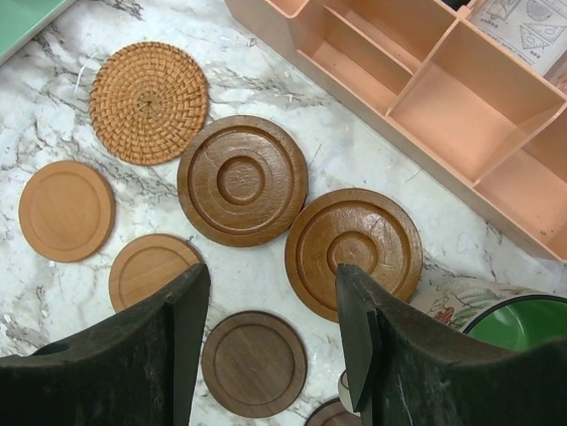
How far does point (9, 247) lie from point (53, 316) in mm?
76

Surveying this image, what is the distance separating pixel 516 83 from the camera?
0.247m

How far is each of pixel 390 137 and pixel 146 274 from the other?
0.233 m

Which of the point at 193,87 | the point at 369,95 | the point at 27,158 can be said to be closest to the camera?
the point at 369,95

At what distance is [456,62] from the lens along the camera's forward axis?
27.4cm

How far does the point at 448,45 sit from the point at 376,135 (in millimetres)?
86

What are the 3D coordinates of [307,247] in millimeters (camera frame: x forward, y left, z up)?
(322, -19, -28)

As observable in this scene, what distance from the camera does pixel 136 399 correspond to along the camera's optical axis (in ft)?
0.247

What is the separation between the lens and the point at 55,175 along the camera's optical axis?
1.163 ft

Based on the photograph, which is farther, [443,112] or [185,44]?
[185,44]

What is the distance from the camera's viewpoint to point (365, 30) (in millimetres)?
317

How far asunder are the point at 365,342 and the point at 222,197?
0.824 ft

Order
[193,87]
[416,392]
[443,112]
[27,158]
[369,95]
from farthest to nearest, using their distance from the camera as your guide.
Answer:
[27,158], [193,87], [369,95], [443,112], [416,392]

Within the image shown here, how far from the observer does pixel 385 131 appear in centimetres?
30.8

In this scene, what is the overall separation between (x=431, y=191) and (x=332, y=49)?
0.139 meters

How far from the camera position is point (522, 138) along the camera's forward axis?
251mm

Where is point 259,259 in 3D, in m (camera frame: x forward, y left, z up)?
(0.335, 0.020, -0.040)

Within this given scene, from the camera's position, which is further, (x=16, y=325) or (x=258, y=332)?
(x=16, y=325)

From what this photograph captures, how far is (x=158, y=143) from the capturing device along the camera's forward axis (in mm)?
344

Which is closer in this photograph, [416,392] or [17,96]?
[416,392]

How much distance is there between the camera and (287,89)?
33.6 cm

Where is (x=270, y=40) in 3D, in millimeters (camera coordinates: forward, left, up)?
(321, 10, 138)

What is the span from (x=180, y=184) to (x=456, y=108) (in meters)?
0.226
